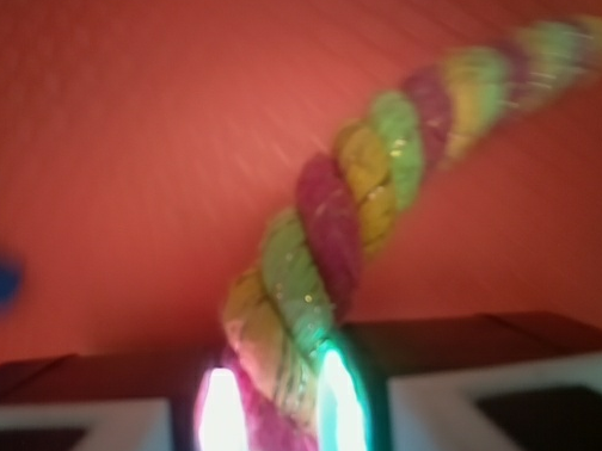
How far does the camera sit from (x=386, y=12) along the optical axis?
0.109 meters

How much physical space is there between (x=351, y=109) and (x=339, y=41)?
19 mm

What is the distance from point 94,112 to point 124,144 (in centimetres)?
1.2

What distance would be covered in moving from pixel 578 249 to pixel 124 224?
5.21 inches

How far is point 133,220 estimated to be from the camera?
10.5cm

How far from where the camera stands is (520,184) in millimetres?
114

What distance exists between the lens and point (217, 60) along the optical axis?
0.105m

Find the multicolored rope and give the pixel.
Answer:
[348,234]

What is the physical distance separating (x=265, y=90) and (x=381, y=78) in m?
0.032

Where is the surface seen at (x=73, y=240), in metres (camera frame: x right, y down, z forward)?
(-0.063, 0.004, 0.104)

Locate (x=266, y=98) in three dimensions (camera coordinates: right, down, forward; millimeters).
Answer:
(-9, -34, 107)

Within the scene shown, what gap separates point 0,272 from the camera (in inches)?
4.04

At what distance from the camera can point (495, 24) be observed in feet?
0.364

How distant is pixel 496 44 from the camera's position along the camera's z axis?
0.110 meters

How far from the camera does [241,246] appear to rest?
0.353ft
